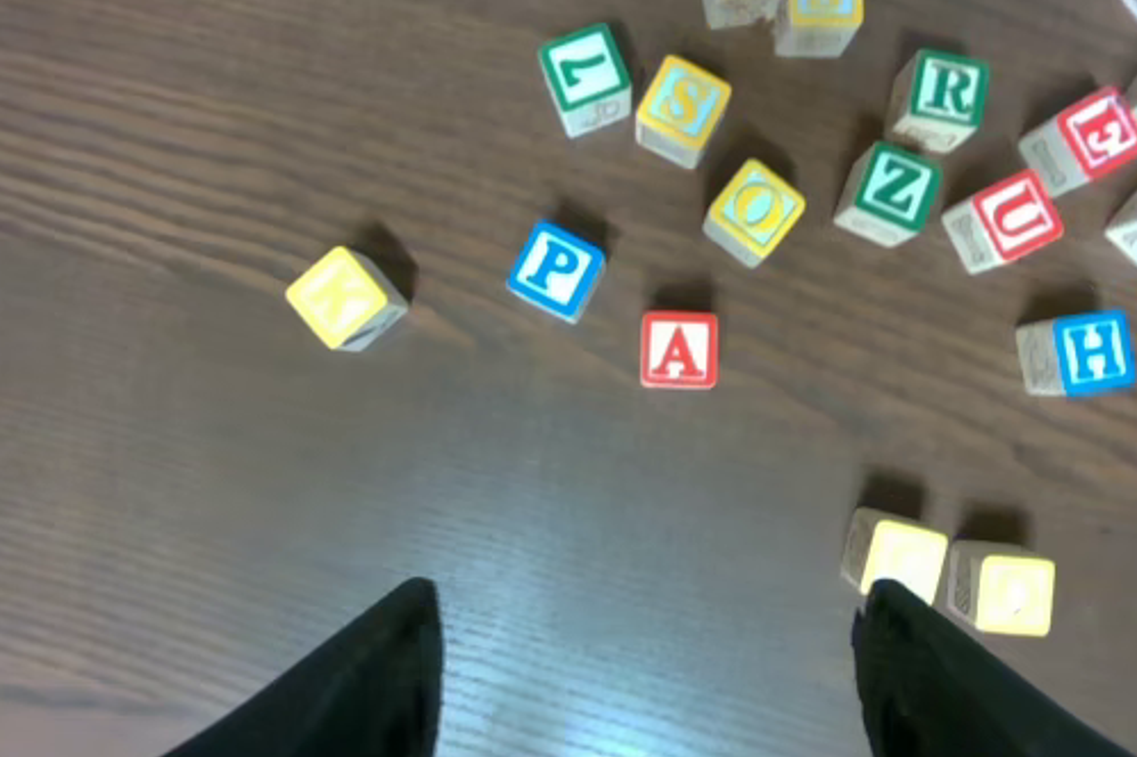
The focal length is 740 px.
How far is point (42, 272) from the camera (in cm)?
31.8
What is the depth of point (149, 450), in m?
0.32
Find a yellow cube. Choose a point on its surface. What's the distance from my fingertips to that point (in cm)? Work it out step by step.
Where the fingertips would meet: pixel (636, 623), depth: about 9.5 cm
Yellow cube: pixel (347, 302), depth: about 29.0 cm
Ahead = object depth - fingertip depth = 29.0 - 9.5 = 19.5 cm
Right of the fingertips: about -11.5 cm
Down from the fingertips: about -5.7 cm
Total distance = sqrt(ahead^2 + right^2 + down^2) = sqrt(19.5^2 + (-11.5)^2 + (-5.7)^2) = 23.3 cm
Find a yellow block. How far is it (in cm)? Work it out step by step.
Location: (757, 210)
Edges: (727, 184), (786, 231)
Apparent span = sqrt((786 - 727)^2 + (231 - 184)^2) = 75 px
Real span: about 3.0 cm
Depth = focal length * real span / apparent span = 740 * 3.0 / 75 = 29.6 cm
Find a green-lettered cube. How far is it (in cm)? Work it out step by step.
Location: (889, 197)
Edges: (848, 179), (928, 212)
Apparent span = sqrt((928 - 848)^2 + (212 - 179)^2) = 87 px
Real span: about 3.4 cm
Depth = focal length * real span / apparent span = 740 * 3.4 / 87 = 28.9 cm
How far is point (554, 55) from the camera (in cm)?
29.5
